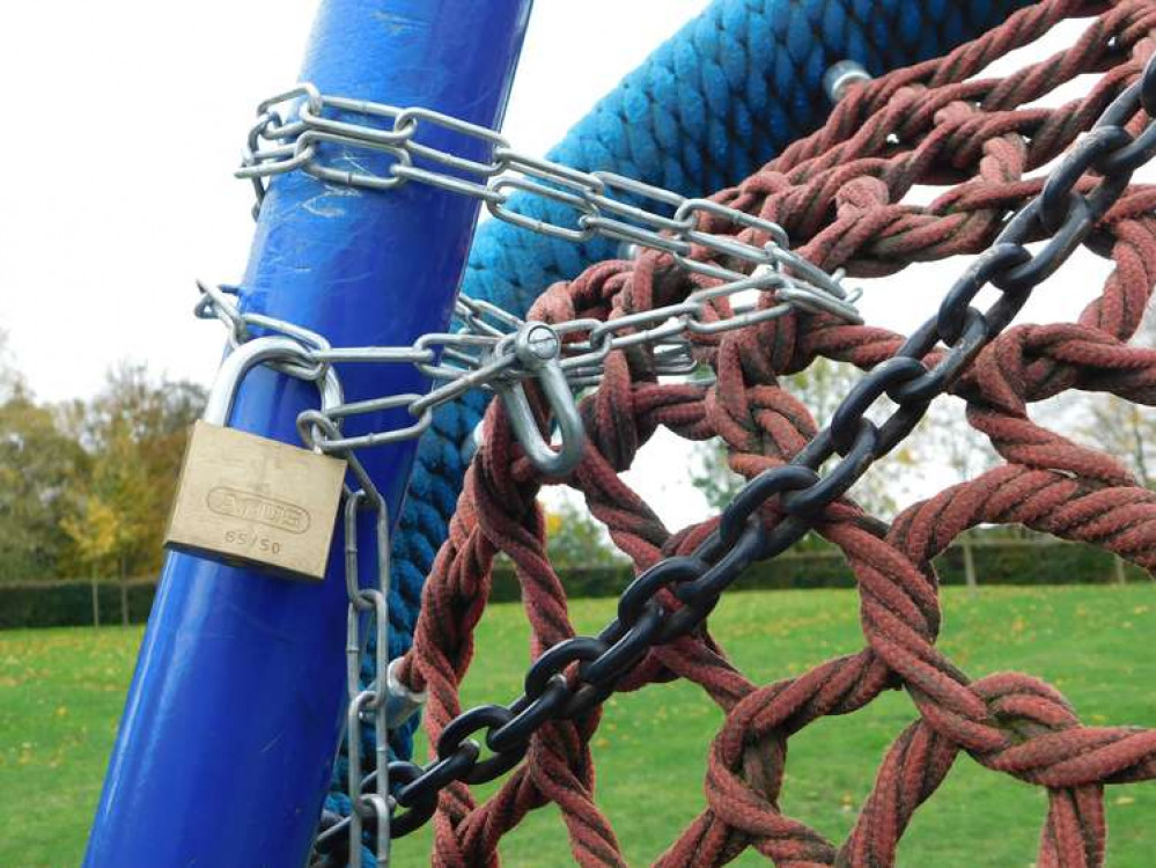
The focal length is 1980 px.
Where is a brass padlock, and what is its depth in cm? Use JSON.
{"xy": [257, 483], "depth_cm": 62.5}
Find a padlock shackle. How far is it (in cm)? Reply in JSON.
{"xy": [255, 360], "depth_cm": 64.2}
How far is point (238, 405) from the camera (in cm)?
64.5
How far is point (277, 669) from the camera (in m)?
0.643
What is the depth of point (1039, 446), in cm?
65.0
